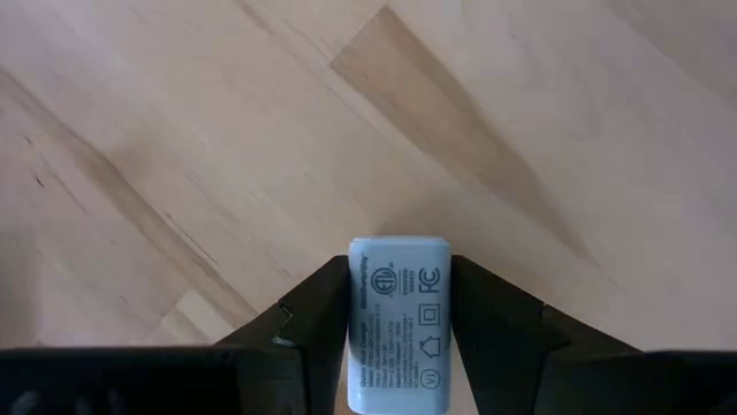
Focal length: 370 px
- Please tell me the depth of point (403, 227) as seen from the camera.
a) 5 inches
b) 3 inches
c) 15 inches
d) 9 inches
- a)
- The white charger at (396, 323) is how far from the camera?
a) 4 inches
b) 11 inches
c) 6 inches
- a)
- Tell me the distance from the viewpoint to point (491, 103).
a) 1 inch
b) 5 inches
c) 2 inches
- b)
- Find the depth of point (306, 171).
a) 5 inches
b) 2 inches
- a)
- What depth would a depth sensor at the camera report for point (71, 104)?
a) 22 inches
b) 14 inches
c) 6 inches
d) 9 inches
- c)
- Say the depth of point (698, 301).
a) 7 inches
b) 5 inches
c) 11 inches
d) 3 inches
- b)
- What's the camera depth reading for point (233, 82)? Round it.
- 6 inches
